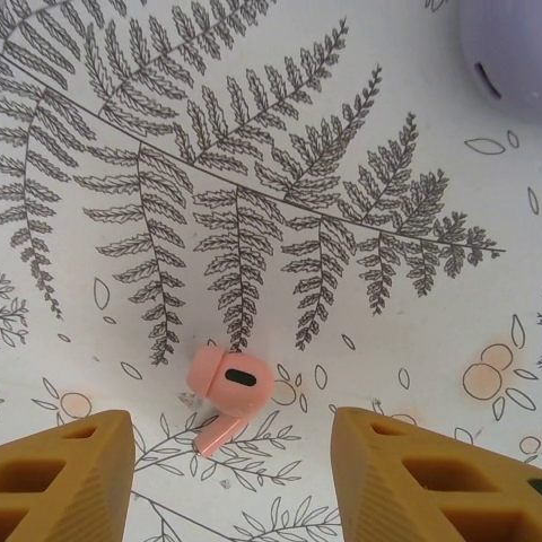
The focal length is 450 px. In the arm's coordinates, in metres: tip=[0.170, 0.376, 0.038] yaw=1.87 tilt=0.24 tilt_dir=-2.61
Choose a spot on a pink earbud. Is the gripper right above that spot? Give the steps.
Pink earbud: at (235, 381)
Going straight down, the gripper lands at: (237, 386)
Gap right in the picture: about -0.001 m
Gap up in the picture: about 0.001 m
Picture right, in the arm's axes = (cos(yaw), sin(yaw)) = (cos(1.87), sin(1.87)) = (-0.295, 0.956)
Picture up, in the arm's axes = (-sin(yaw), cos(yaw)) = (-0.956, -0.295)
Move = gap right * picture right + gap up * picture up = -0.001 * (-0.295, 0.956) + 0.001 * (-0.956, -0.295) = (-0.001, -0.001) m
New position = tip + move = (0.170, 0.376) + (-0.001, -0.001) = (0.169, 0.375) m
Length of the move = sqrt((-0.001)^2 + (-0.001)^2) = 0.001 m
Lined up (within 0.02 m)? 0.001 < 0.02, so yes
